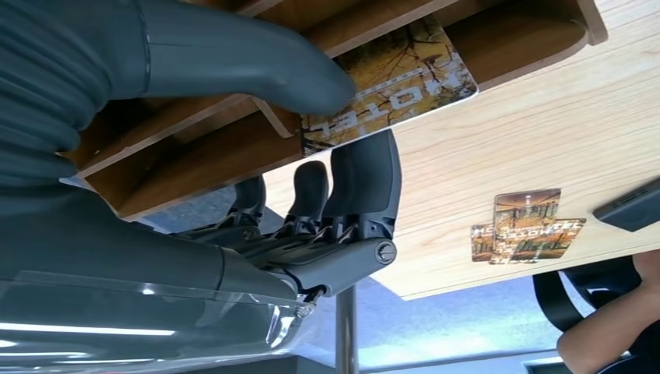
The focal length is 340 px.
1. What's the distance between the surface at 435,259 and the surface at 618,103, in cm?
The distance is about 23.6cm.
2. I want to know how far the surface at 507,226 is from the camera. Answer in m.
0.370m from the camera.
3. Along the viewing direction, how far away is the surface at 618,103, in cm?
Its depth is about 25.6cm.
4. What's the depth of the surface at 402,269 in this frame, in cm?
I'd estimate 42.8cm.
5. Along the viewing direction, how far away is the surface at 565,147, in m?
The depth is 0.289m.
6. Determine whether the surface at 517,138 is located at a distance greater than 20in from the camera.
no
